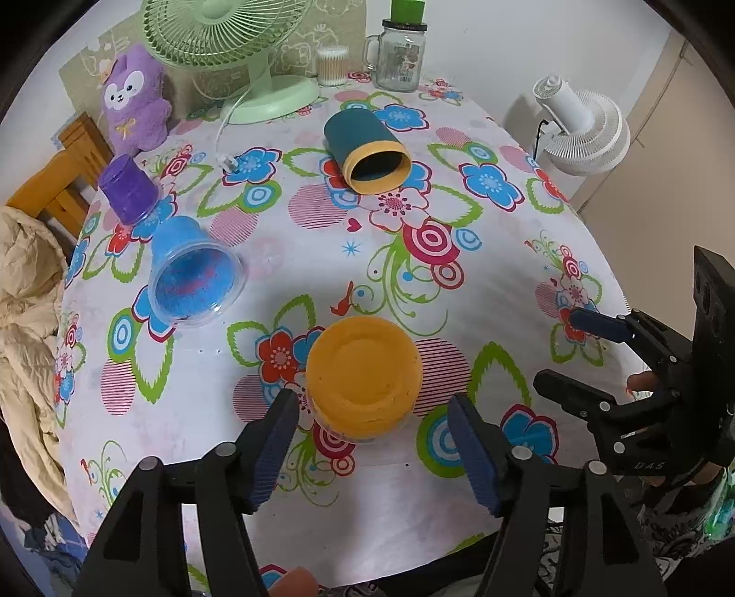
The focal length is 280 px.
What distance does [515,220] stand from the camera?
26.7 cm

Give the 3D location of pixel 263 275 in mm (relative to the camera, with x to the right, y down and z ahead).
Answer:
(-92, -38, 229)

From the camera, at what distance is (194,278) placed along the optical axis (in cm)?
22.0

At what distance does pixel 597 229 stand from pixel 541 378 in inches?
50.86

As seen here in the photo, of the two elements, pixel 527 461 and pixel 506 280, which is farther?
pixel 506 280

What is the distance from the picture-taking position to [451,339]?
216 mm

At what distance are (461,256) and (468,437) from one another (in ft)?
0.611

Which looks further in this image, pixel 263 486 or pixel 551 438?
pixel 551 438

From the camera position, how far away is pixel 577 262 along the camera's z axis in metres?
0.255

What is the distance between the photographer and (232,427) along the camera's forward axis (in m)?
0.184

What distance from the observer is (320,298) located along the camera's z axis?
0.733 ft

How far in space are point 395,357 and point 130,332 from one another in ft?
0.851

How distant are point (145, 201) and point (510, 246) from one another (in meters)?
0.422

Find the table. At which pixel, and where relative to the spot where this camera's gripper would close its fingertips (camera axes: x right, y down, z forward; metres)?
(322,257), offset (-0.041, -0.089, 0.106)

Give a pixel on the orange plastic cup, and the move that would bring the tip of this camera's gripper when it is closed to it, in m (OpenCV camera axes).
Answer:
(364, 374), offset (-0.002, -0.011, -0.007)

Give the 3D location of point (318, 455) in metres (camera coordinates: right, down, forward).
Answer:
(-0.037, 0.096, 0.181)

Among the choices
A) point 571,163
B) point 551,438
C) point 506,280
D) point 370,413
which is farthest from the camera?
point 571,163

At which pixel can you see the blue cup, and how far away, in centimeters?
(195, 276), 22.1 centimeters

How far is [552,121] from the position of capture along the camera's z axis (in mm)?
464

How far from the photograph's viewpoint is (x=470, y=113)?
14.10 inches
